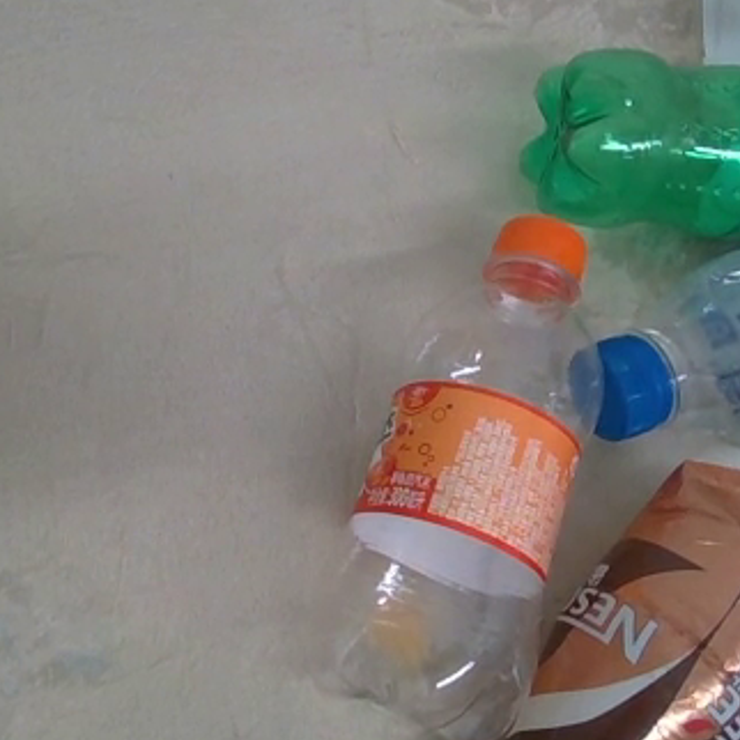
If I put my fingers on the left side of the orange-capped bottle at (467, 476), from the camera's view, are they between the orange-capped bottle at (467, 476) and the brown-labelled bottle at (685, 663)?
1: yes 2: no
2
If something is placed just right of the brown-labelled bottle at (685, 663) in the picture, is it on the side of the brown-labelled bottle at (685, 663) that faces the orange-capped bottle at (467, 476)?
1: yes 2: no
2
